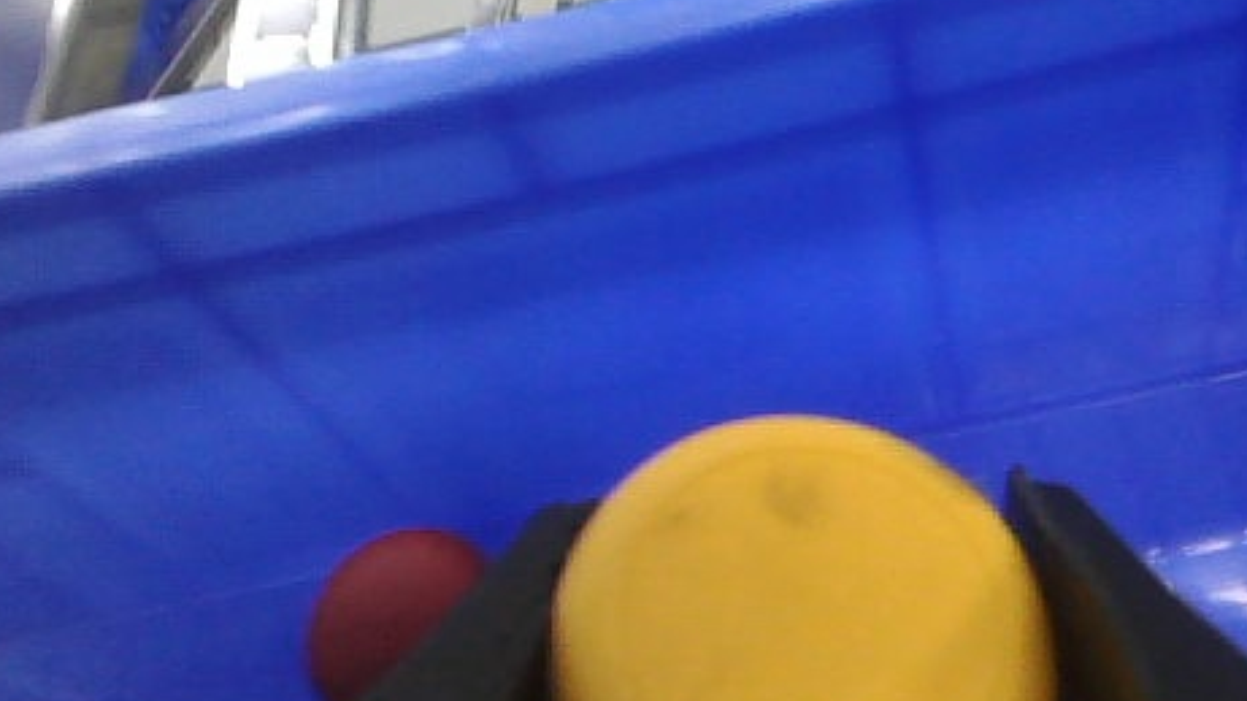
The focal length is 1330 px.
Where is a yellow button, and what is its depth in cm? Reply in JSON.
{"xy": [802, 640], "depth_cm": 9.3}
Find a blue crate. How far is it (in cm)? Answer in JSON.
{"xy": [1205, 190], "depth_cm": 27.8}
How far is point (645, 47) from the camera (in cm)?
22.5
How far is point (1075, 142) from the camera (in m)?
0.259
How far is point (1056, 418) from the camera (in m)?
0.341
